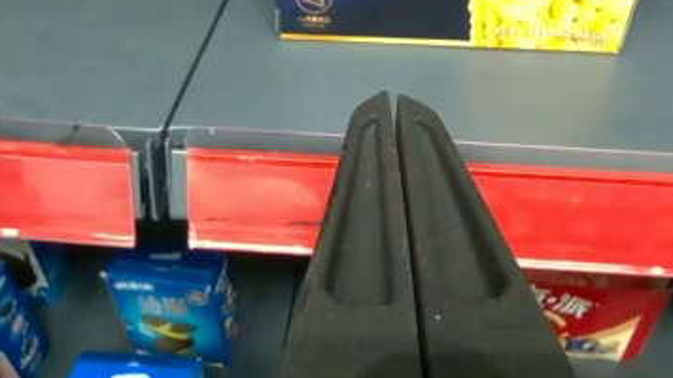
Operator: So is the surface at (596, 55) further from the camera than 10 centimeters, would you say? Yes or no?
Robot: yes
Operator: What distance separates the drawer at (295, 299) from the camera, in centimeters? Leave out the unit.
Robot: not in view
Operator: Work out how far the surface at (290, 19) is from the camera's viewpoint. (in centimeters) Leave out the unit.
Robot: 29.0
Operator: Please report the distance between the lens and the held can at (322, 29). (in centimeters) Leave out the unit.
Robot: held can not visible
